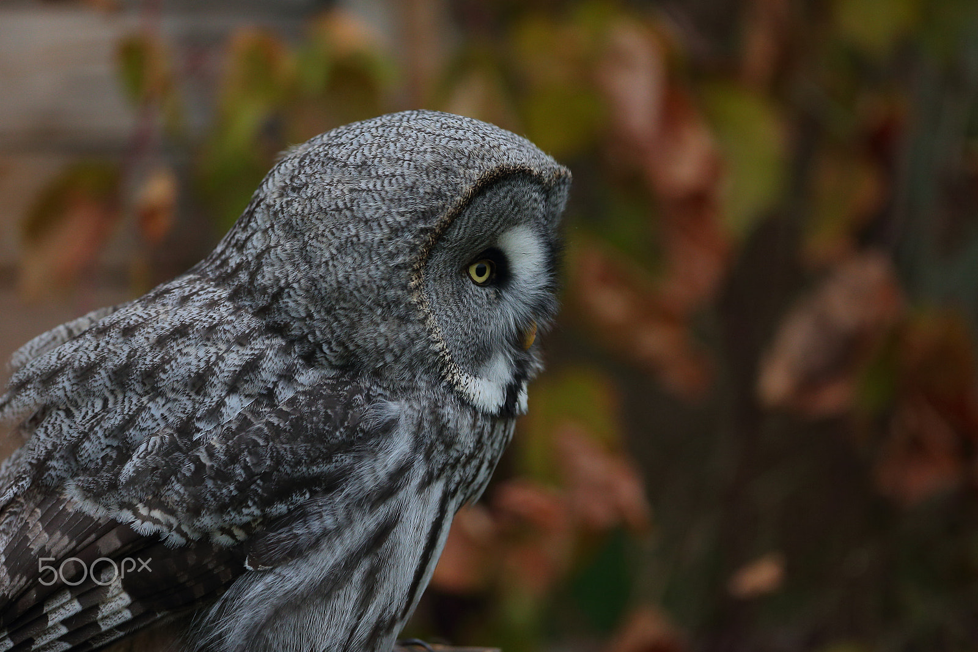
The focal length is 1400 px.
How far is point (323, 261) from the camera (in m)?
0.604
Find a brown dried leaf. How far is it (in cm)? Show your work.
Pixel: (831, 338)
Opposite edges: (779, 407), (888, 259)
Size in pixels = √((888 − 779)² + (407 − 259)²) = 184 px
Real size ≈ 12.2 cm
Distance from the camera = focal length × real size / size in pixels = 1400 × 12.2 / 184 = 92.8 cm
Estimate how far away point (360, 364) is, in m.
0.616
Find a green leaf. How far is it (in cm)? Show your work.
Pixel: (746, 153)
Opposite edges: (738, 86), (753, 225)
Size in pixels = √((753 − 738)² + (225 − 86)²) = 140 px
Real size ≈ 9.0 cm
Distance from the camera = focal length × real size / size in pixels = 1400 × 9.0 / 140 = 90.0 cm
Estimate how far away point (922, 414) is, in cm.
94.8
